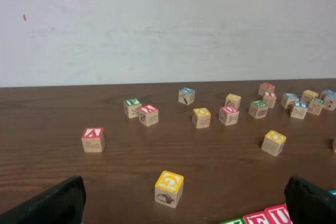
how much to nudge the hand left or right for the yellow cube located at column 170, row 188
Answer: 16 mm to the left.
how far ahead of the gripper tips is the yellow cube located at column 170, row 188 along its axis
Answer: 124 mm.
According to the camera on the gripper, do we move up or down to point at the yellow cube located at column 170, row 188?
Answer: Down.
